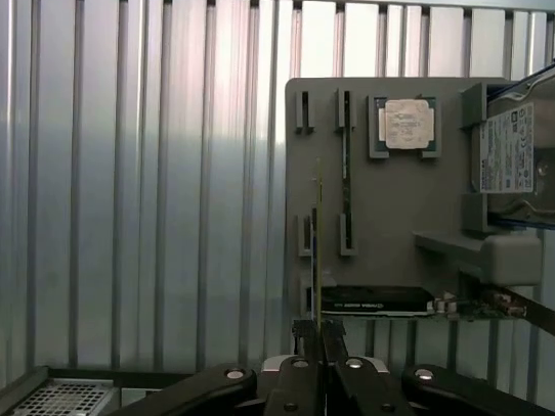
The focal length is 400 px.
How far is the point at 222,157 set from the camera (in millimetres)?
373

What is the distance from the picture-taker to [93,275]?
1.232 ft

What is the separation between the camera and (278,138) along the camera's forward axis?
0.373m

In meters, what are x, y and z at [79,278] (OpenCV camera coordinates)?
(-0.183, 0.065, 0.376)

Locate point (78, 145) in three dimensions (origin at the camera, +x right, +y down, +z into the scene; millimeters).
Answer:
(-183, -57, 375)

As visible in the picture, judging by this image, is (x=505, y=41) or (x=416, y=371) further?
(x=505, y=41)

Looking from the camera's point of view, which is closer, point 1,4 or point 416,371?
point 416,371

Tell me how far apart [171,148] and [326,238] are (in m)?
0.164

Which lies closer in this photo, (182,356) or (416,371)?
(416,371)

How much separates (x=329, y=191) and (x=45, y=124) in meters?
0.268

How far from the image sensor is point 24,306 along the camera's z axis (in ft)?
1.232

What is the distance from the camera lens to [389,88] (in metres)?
0.362

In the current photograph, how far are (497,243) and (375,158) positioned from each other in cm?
15.2

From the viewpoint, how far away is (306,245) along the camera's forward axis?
0.350 metres

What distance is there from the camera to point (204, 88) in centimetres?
37.3

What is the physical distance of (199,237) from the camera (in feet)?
1.228

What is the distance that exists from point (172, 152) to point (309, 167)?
127 millimetres

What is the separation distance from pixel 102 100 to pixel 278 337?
27.3 centimetres

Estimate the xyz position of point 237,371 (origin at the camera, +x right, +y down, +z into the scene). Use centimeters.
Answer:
(-1.0, 4.2, 10.3)

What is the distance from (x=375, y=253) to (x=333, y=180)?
0.077 meters

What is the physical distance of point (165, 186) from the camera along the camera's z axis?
0.374m
